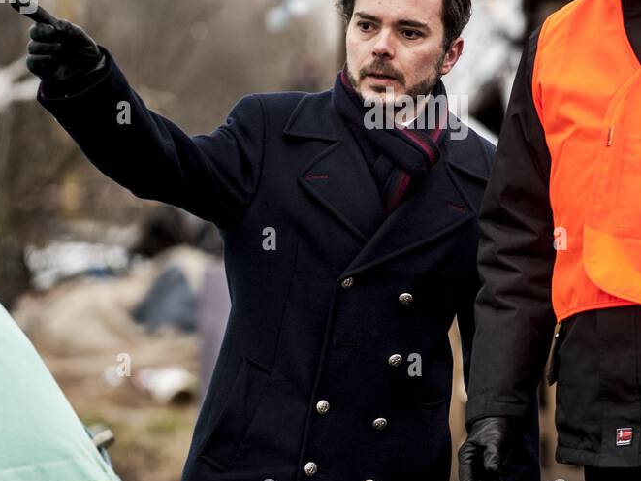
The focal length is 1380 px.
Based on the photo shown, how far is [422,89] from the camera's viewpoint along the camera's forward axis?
3350 mm

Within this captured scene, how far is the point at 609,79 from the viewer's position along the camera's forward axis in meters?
2.86

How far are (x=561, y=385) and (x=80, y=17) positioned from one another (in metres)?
9.36

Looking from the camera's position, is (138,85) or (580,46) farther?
(138,85)

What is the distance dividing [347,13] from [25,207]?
5152 mm

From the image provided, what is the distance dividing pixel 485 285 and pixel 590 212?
13.0 inches

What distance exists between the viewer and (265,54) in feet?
124

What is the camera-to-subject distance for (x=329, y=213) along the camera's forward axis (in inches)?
130

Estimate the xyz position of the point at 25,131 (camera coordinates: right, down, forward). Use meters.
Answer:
(-1.77, -0.66, 8.38)

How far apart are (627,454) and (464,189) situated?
948 mm

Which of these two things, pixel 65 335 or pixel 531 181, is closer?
pixel 531 181

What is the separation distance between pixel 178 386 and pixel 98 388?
38.2 inches

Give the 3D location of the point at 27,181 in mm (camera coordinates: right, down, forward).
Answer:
(-1739, -353, 8329)

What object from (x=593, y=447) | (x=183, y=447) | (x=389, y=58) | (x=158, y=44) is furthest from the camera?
(x=158, y=44)

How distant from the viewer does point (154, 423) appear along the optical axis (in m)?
9.41

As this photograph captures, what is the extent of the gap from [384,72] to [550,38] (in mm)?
447

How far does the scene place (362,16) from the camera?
132 inches

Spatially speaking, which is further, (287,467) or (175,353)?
(175,353)

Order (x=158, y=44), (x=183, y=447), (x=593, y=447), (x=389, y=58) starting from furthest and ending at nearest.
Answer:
(x=158, y=44)
(x=183, y=447)
(x=389, y=58)
(x=593, y=447)

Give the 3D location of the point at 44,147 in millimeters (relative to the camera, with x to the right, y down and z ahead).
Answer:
(-1678, -567, 8493)

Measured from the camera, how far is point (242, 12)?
40649 mm

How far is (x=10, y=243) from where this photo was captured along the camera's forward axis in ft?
26.7

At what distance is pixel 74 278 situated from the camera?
9.26 metres
